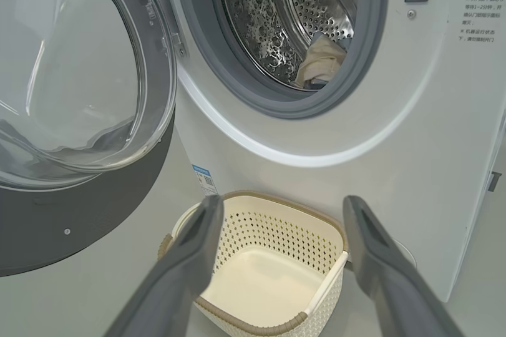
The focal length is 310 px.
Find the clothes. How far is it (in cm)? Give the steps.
Position in the image: (321, 60)
Edge pixels: (311, 85), (332, 41)
Apparent span = √((332 − 311)² + (85 − 41)²) = 49 px
True span ≈ 8.1 cm
Distance = focal length × true span / apparent span = 310 × 8.1 / 49 = 51.2 cm
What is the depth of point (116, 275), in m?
0.680
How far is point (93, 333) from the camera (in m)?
0.563
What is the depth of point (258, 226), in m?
0.620
